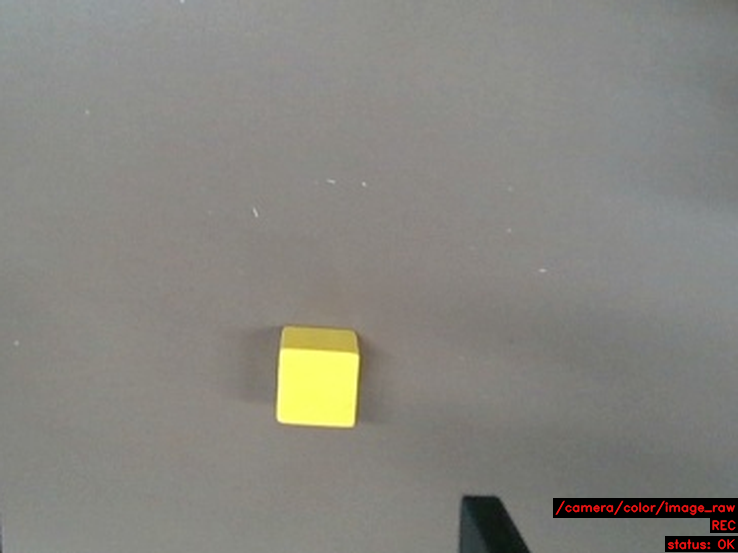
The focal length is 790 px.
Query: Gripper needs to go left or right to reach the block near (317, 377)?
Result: Right.
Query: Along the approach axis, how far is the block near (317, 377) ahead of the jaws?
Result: 32.2 cm.
